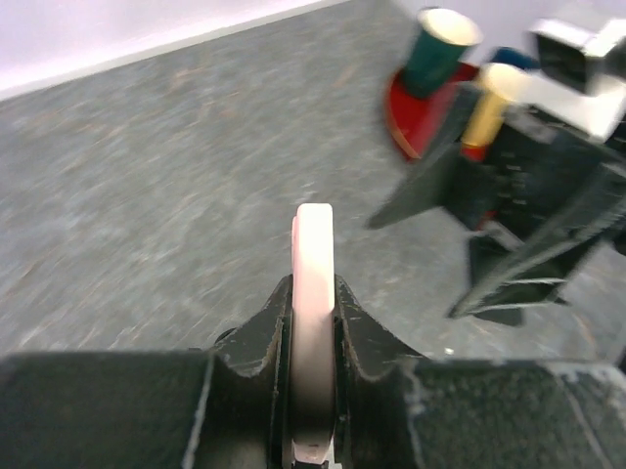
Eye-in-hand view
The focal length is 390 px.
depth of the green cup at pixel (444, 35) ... 21 inches
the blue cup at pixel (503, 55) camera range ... 24 inches
